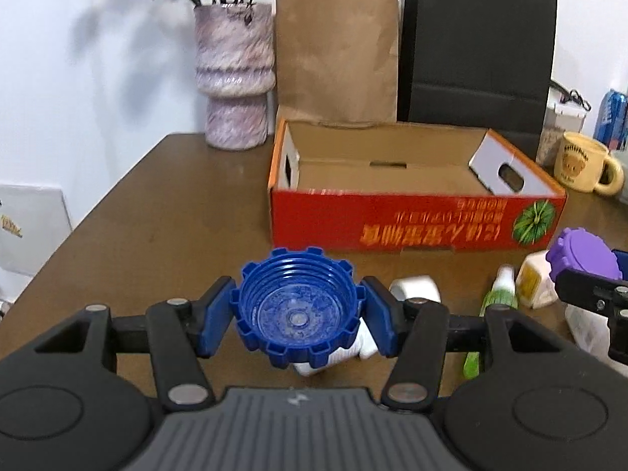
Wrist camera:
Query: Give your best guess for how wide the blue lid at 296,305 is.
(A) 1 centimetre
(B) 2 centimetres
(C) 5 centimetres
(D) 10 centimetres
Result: C
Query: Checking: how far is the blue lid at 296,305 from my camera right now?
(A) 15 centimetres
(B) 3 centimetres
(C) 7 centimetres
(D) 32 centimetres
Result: A
